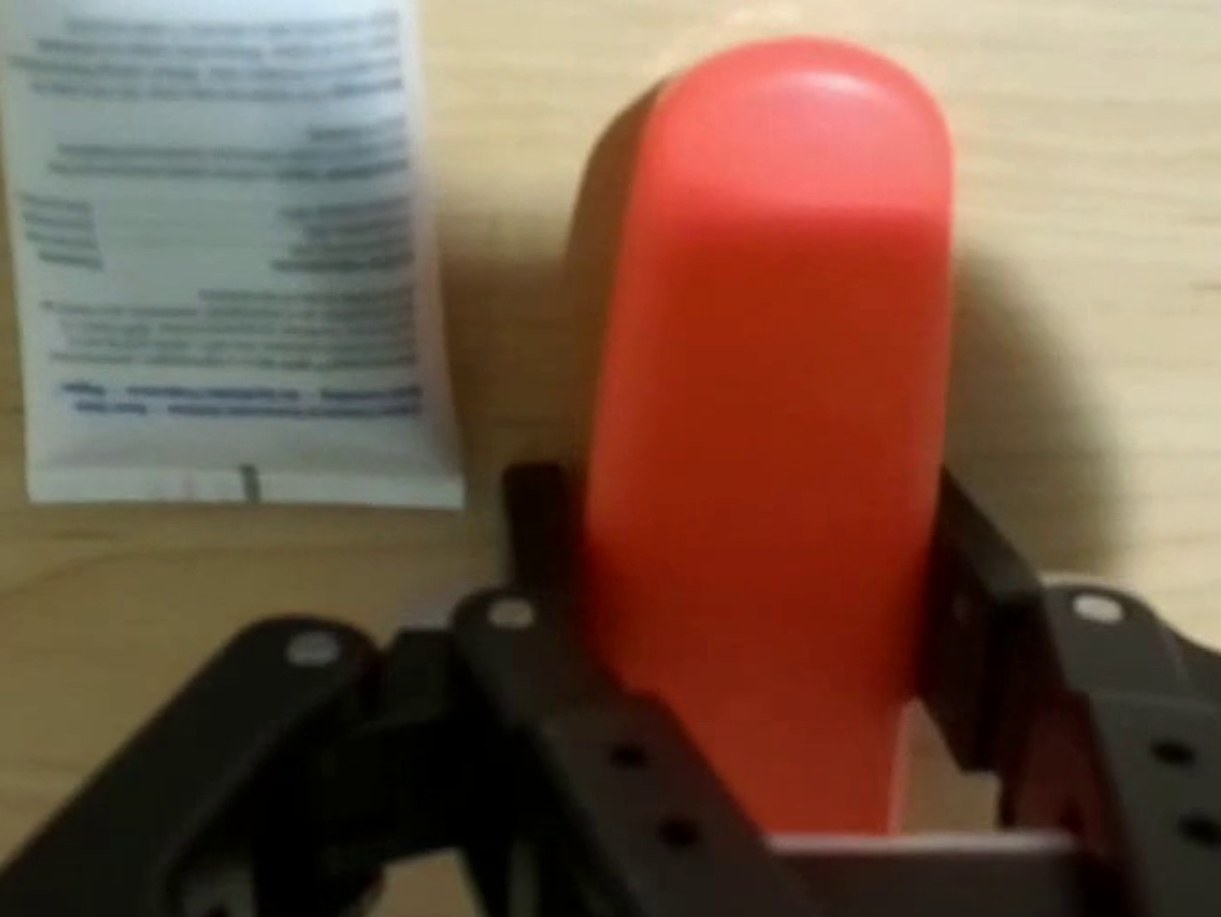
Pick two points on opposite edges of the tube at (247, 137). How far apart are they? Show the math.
Actual size ≈ 4.3 cm
Edges: (2, 160), (421, 122)
Size in the image = √((421 − 2)² + (160 − 122)²) = 421 px
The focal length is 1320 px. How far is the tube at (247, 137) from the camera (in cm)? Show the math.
Distance from the camera = focal length × actual size ÷ size in the image = 1320 × 4.3 ÷ 421 = 13.5 cm
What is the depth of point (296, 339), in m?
0.145
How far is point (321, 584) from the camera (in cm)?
17.3
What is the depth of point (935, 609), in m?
0.151
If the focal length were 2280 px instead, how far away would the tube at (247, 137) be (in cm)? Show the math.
Distance from the camera = focal length × actual size ÷ size in the image = 2280 × 4.3 ÷ 421 = 23.3 cm
